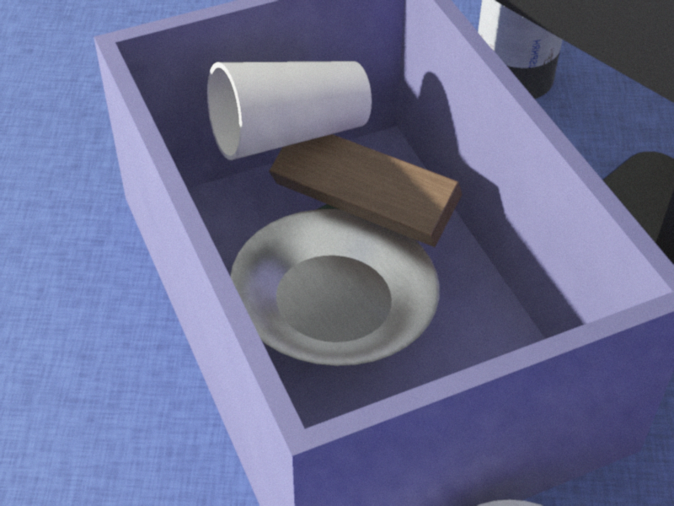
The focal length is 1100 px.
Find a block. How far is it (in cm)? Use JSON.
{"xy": [369, 185], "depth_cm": 82.4}
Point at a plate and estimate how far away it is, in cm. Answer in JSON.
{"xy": [335, 287], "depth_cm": 81.4}
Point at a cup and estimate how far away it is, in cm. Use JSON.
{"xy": [284, 103], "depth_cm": 79.3}
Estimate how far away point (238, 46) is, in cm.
84.8
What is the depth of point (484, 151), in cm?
83.2
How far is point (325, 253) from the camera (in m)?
0.84
